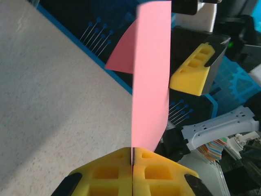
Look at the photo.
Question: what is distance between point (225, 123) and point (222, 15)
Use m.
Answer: 0.314 m

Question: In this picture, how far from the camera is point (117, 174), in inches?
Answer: Approximately 2.8 in.

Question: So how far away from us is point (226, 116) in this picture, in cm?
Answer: Close to 45.5 cm.

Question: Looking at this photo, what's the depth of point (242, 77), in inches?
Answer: Its depth is about 26.7 in.

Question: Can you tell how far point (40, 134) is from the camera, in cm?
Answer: Depth: 35.3 cm.

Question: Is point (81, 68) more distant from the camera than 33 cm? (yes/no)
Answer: yes

